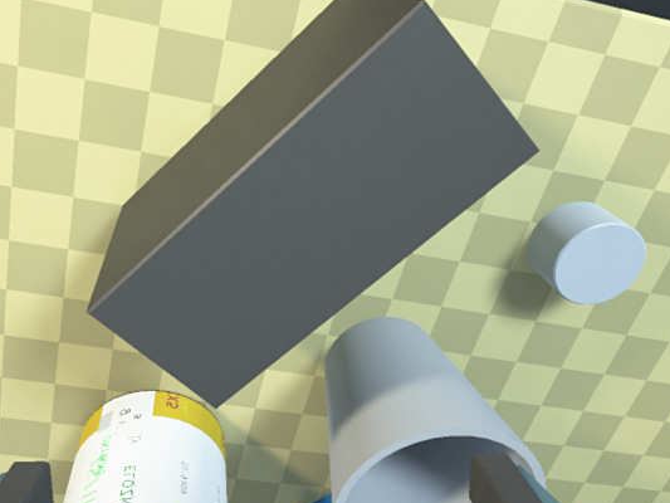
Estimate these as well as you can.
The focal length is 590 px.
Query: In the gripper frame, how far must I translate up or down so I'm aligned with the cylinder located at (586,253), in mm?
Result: 14 mm up
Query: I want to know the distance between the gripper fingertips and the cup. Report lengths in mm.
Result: 97 mm
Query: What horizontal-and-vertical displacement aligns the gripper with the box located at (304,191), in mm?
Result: 12 mm to the right, then 48 mm up
